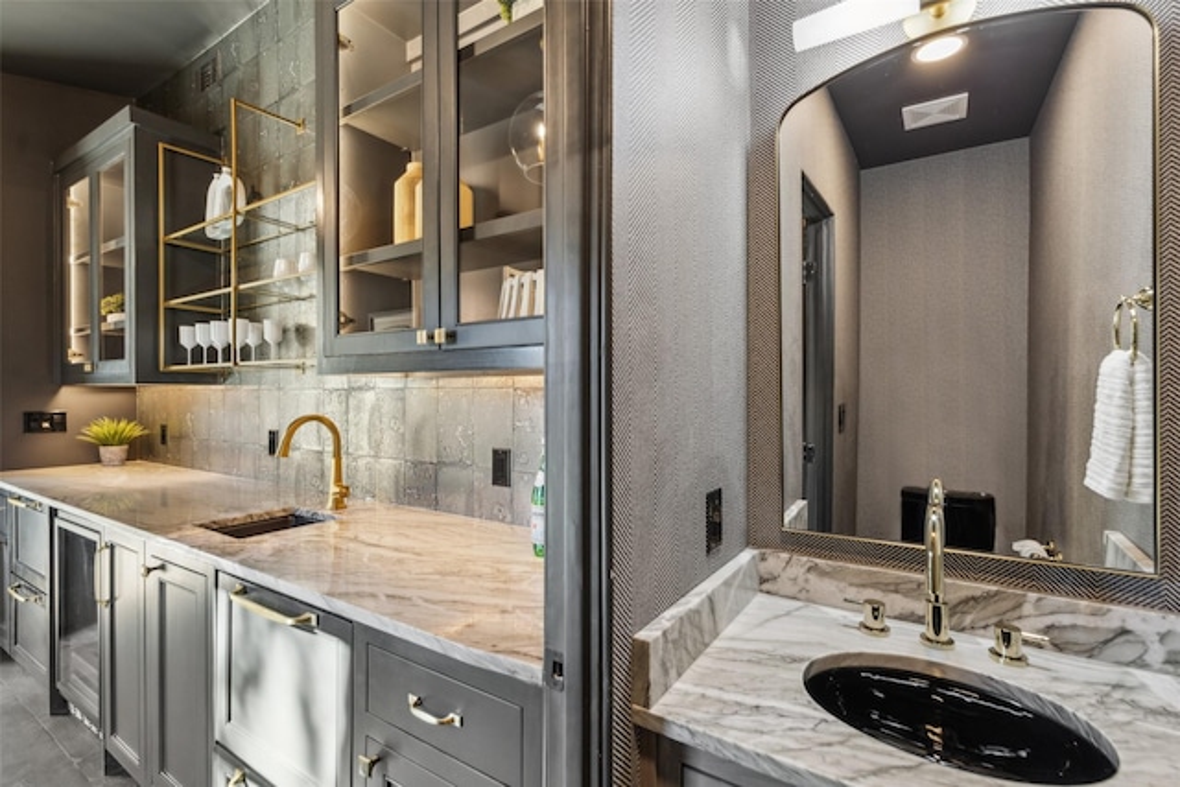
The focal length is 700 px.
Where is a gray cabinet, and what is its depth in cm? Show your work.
Position in the image: (113, 247)
Opposite edges: (98, 380), (131, 107)
Apparent span = √((131 - 98)² + (380 - 107)²) = 275 px
Physical span ≈ 125.1 cm
Depth = focal length × physical span / apparent span = 700 × 125.1 / 275 = 318.4 cm
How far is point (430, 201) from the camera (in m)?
1.757
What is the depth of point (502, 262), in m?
1.699
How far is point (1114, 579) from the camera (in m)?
1.340
